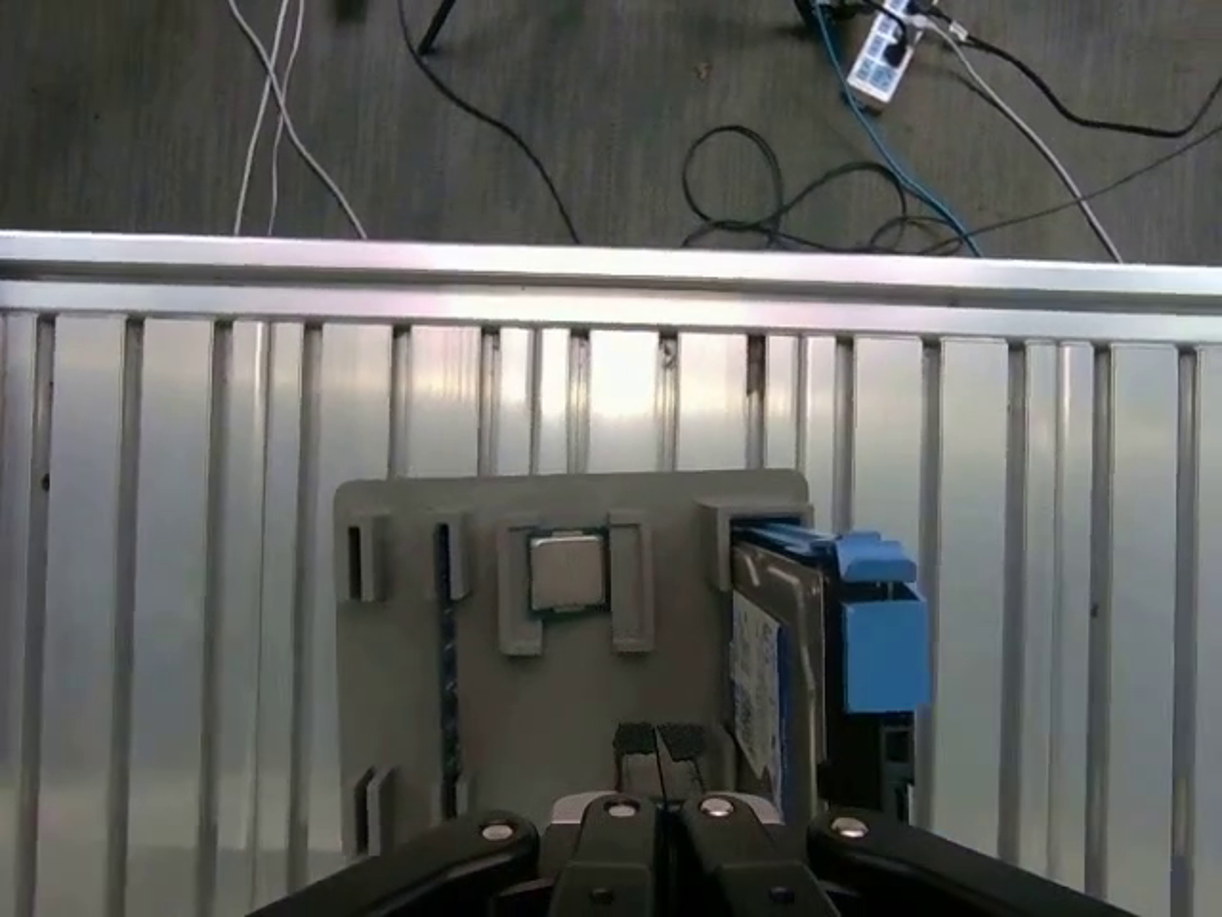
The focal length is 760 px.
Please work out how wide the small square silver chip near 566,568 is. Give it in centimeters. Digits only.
3.2
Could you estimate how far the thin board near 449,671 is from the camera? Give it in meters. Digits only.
0.316
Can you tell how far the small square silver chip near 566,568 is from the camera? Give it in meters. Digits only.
0.321
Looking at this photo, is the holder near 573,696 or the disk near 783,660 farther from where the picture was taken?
holder
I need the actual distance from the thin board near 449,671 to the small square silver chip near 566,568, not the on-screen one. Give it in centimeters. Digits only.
6.5
